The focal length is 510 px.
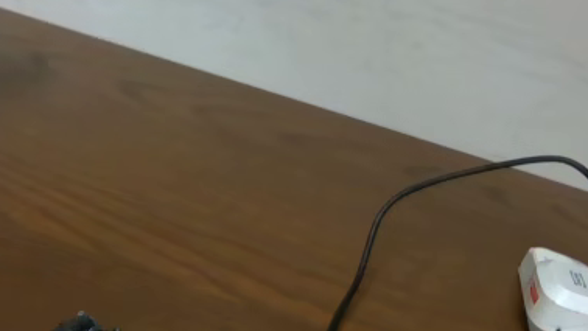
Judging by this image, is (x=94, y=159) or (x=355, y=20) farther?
(x=355, y=20)

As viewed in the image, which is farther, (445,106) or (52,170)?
(445,106)

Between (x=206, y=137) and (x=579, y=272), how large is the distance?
0.35 m

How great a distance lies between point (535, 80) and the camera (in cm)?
54.6

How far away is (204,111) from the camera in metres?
0.55

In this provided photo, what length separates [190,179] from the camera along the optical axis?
0.44 meters

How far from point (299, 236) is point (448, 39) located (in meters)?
0.31

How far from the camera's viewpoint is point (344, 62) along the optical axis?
60.8 cm

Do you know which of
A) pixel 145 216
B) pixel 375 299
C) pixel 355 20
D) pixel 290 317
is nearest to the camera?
pixel 290 317

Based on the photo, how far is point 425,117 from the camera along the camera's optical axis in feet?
1.99

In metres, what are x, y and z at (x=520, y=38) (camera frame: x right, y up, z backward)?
(0.249, 0.141, -0.534)

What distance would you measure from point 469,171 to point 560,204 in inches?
4.11

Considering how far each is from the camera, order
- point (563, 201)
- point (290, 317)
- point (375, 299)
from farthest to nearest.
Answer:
point (563, 201)
point (375, 299)
point (290, 317)

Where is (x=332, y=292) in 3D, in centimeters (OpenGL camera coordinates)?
(2.7, -8.9, -35.1)

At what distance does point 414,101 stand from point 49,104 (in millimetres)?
393

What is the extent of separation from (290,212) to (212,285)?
4.18 inches

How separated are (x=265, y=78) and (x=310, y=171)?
207 mm

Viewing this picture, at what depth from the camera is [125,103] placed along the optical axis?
1.766 ft

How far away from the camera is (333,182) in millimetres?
478

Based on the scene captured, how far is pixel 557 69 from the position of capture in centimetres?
53.4

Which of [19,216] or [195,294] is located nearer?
[195,294]

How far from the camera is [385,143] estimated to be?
56.8 cm

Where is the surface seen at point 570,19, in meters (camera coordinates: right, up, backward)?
(0.294, 0.156, -0.509)
